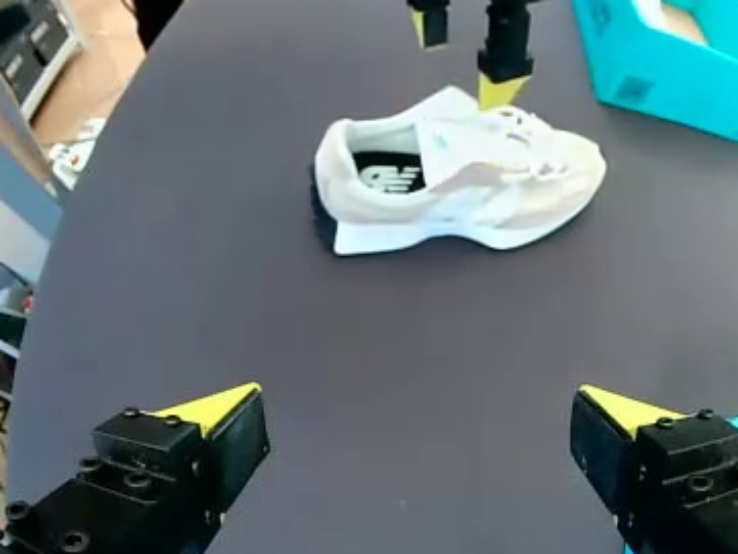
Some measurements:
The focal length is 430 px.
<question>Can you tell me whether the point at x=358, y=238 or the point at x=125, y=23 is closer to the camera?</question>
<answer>the point at x=358, y=238</answer>
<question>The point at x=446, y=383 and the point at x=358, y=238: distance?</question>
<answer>14.8 centimeters</answer>
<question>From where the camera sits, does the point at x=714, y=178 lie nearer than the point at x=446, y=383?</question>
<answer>no</answer>
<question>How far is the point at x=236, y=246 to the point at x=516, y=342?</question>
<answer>28.0 centimeters</answer>
